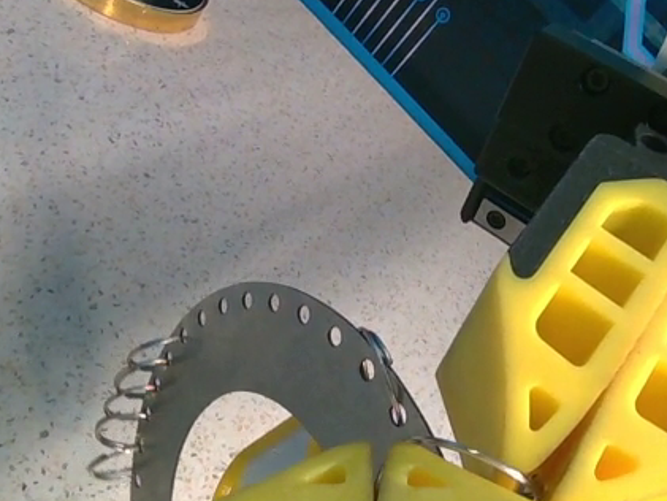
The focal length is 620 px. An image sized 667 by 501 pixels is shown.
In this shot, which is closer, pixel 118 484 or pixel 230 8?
pixel 118 484

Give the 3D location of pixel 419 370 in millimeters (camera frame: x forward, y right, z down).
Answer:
(435, 61, 85)

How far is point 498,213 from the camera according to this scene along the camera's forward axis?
6.68 inches

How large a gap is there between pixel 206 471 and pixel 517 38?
0.59m

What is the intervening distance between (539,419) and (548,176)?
7.2 cm

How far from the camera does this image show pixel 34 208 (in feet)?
1.09

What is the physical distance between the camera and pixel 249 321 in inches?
5.74

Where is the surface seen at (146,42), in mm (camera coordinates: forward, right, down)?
(487, -145, -162)

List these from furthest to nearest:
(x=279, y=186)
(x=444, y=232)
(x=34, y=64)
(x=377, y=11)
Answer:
1. (x=377, y=11)
2. (x=444, y=232)
3. (x=279, y=186)
4. (x=34, y=64)

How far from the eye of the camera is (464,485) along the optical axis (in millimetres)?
76

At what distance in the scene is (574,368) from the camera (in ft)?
0.31

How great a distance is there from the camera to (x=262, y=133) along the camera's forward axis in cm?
50.3

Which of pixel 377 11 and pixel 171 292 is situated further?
pixel 377 11

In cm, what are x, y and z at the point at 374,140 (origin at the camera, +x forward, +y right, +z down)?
(61.6, 4.2, -11.0)

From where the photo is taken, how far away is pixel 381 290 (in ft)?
1.53

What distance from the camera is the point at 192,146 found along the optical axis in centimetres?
44.0

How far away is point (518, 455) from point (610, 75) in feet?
0.27

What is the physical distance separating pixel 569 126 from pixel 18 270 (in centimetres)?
26.7

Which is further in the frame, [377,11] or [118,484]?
[377,11]

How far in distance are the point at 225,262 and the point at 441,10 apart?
48.4cm

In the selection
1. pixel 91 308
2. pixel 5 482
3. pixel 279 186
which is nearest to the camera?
pixel 5 482

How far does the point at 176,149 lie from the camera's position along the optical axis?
42.9cm

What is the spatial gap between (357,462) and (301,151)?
1.496 feet
